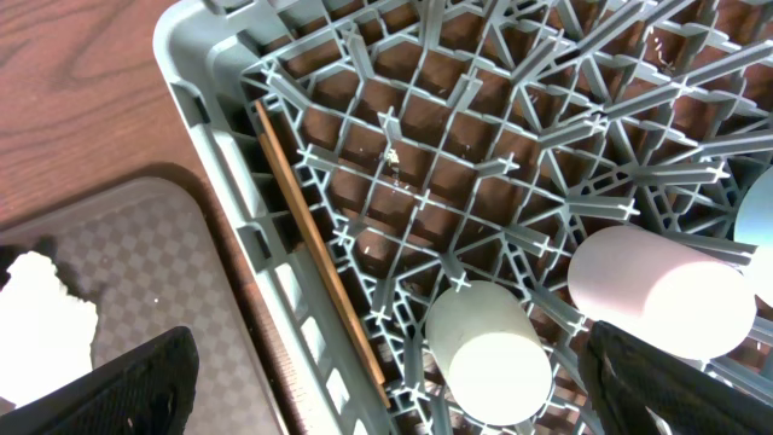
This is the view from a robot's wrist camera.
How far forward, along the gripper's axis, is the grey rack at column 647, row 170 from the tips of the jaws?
Estimated 20.3cm.
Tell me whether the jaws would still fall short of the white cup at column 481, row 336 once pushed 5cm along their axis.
Yep
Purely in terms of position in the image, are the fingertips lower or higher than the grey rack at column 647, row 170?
In the image, the fingertips appear lower than the grey rack at column 647, row 170.
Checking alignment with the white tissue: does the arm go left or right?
It's left for the white tissue.
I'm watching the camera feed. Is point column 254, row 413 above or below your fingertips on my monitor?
In the picture, point column 254, row 413 is below the fingertips.
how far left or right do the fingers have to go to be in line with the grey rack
About 19.3cm right.
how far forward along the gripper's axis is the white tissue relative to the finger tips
Approximately 19.3cm.
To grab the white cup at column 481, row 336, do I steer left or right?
Confirmed: right.
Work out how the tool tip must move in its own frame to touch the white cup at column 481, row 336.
Move 5.5cm right, 8.2cm down and 10.1cm forward.
